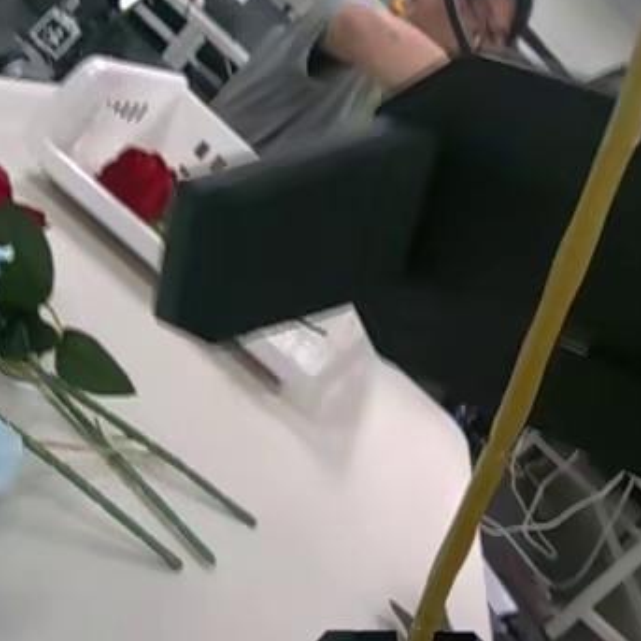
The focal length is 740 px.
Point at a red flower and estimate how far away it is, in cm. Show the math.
Location: (141, 184)
Endpoints: (122, 204), (161, 157)
Size in pixels = sqrt((161 - 122)**2 + (204 - 157)**2) = 61 px
Physical size ~ 5.8 cm
Depth = focal length * physical size / size in pixels = 740 * 5.8 / 61 = 70.4 cm
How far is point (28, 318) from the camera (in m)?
0.449
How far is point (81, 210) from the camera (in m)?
0.687
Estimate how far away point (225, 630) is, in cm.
41.1
